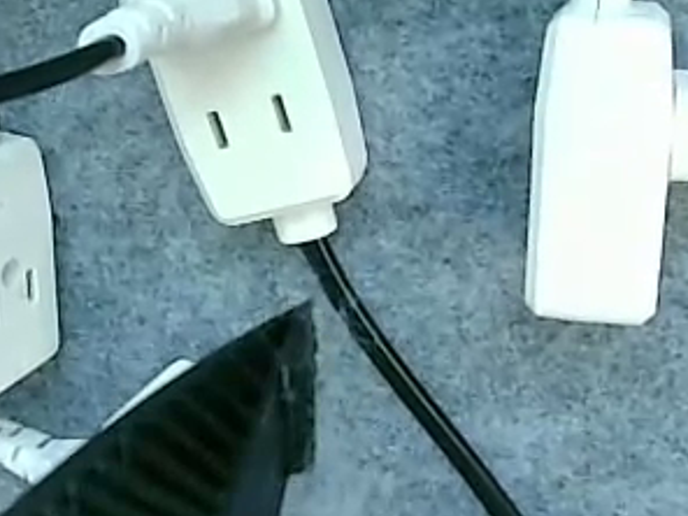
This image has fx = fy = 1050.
- sensor-to-spot at pixel <345, 1> distance: 18.4 centimeters
- camera range to the spot at pixel <210, 477>: 10.5 centimeters
- camera-to-spot at pixel <368, 189> distance: 19.6 centimeters
- farther object (the spot at pixel <486, 417> | the spot at pixel <684, 66>): The spot at pixel <486, 417>
